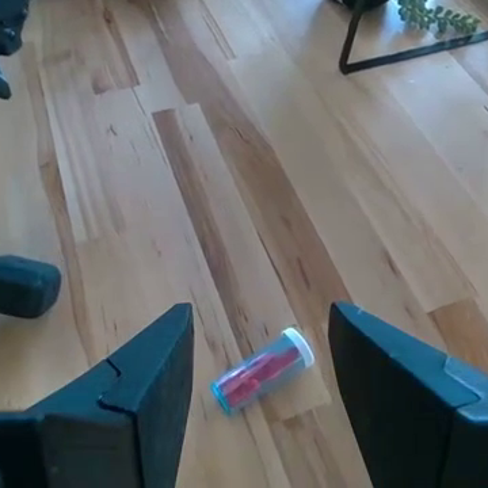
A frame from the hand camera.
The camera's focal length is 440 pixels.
Only counting the approach direction, the pink bottle at (260, 372) is forward of the fingertip plane by 128 mm.
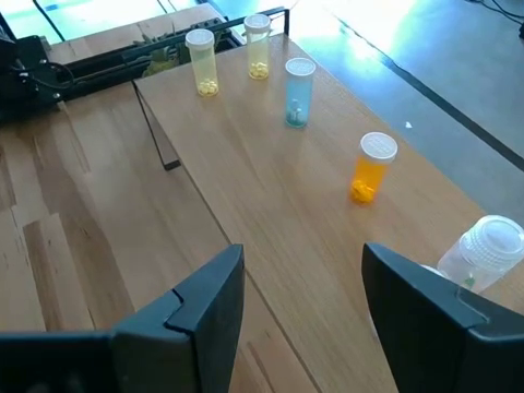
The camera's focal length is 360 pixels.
Only counting the approach direction, the pinkish-white bottle at (487, 251) is forward of the fingertip plane by 96 mm.
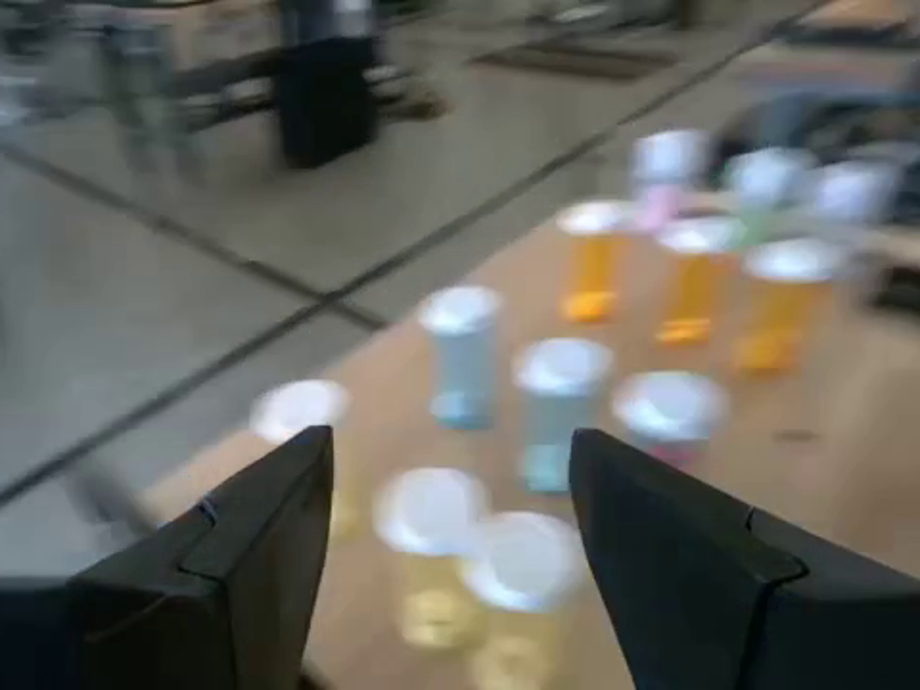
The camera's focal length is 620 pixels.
Only counting the approach direction, the yellow bottles at (432, 556) is forward of the fingertip plane by 51 mm.
